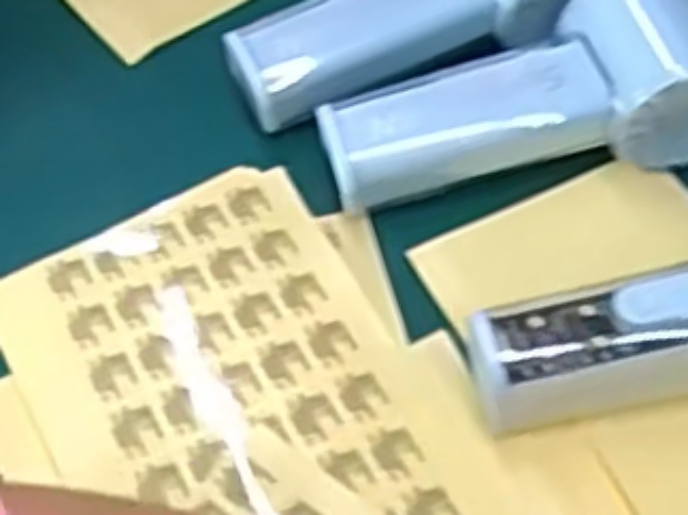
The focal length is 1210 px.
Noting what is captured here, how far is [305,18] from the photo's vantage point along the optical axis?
462 mm

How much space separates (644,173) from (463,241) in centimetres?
7.4

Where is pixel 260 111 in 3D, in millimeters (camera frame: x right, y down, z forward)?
(-31, -55, 456)

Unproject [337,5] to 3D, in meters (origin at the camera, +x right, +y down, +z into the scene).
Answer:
(-0.002, -0.098, 0.464)

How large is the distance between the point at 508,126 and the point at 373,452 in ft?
0.413

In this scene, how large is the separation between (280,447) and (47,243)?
0.128m

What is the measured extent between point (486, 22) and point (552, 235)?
3.53 inches

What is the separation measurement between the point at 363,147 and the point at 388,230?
0.112ft

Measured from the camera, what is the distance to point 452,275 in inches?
17.09

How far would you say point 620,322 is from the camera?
0.367 m

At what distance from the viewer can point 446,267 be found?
0.434m

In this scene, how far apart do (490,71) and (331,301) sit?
105 mm

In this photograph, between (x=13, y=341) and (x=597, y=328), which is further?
(x=13, y=341)

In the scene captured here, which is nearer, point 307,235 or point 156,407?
point 156,407

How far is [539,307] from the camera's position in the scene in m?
0.376

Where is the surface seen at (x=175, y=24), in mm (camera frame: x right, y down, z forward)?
(-71, -98, 504)

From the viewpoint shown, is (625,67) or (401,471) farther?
(625,67)

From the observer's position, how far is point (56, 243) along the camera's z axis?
0.449m

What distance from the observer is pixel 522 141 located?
0.431 meters

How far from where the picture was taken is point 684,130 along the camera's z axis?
0.442 m

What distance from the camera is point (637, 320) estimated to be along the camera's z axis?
1.197ft
